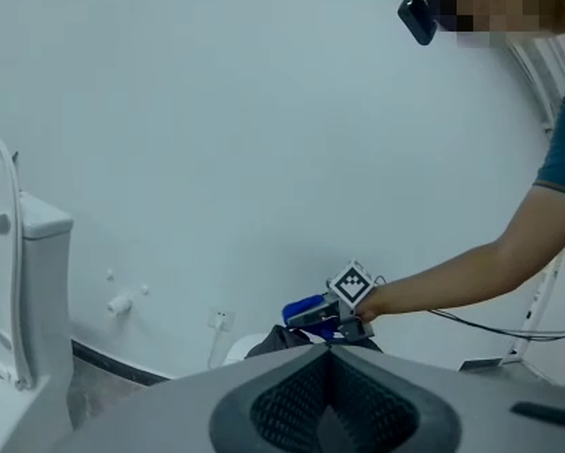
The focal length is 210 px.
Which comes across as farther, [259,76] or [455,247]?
[455,247]

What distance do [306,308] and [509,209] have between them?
1.410 m

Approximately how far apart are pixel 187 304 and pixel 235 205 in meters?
0.382

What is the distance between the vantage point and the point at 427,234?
746 millimetres

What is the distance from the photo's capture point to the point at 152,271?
662mm

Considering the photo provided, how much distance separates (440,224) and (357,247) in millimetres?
433

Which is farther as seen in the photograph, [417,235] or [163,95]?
[417,235]

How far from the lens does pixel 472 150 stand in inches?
28.68

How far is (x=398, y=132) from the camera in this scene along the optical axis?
685 mm

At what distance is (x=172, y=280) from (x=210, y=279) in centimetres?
13.5

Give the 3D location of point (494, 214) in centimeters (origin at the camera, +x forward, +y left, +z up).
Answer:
(79.3, -116.5, 9.7)

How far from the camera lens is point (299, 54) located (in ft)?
2.047

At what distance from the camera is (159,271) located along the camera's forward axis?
26.17 inches

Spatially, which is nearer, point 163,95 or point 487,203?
point 163,95

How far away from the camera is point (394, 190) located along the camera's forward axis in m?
0.710

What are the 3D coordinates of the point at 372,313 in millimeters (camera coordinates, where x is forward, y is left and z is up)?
(366, -177, -176)

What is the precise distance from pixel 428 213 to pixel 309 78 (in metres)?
0.701

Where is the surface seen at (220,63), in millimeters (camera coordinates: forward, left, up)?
(606, 224, 536)

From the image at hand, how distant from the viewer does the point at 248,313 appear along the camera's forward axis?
0.711 meters

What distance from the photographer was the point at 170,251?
66.3 centimetres

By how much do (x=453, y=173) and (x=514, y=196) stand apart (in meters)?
0.678
